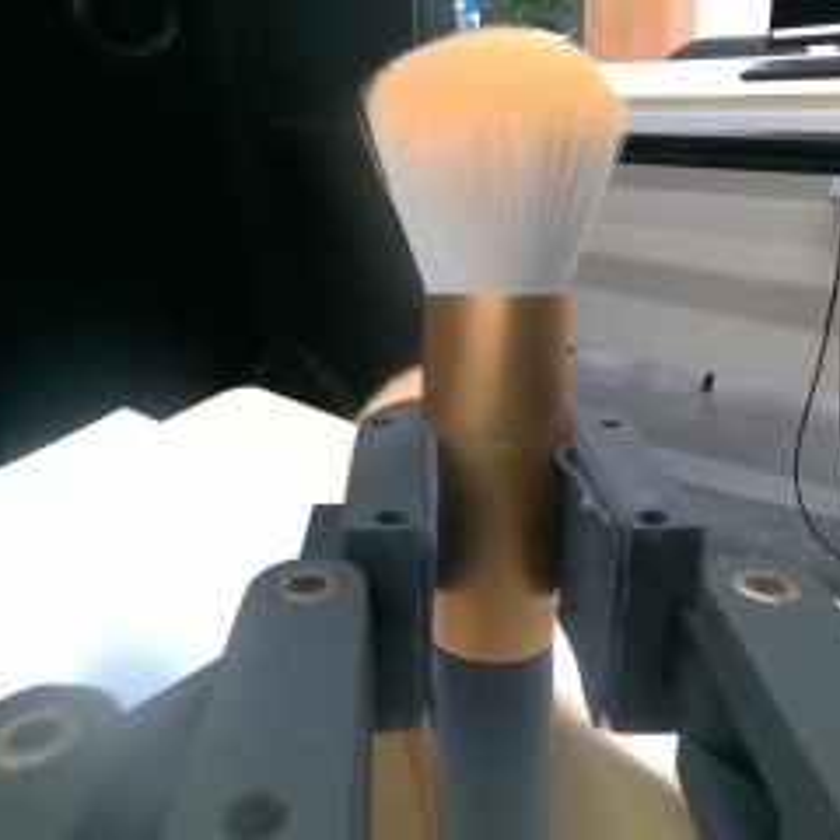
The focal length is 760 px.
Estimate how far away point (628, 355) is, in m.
1.534
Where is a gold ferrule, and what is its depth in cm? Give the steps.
Position in the image: (491, 334)
Endpoints: (497, 295), (497, 659)
Apparent span = 659 - 295 = 364 px
Actual span ~ 4.4 cm
Distance from the camera = focal length * actual span / apparent span = 760 * 4.4 / 364 = 9.2 cm
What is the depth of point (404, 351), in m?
1.413
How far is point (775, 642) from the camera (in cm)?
6.1
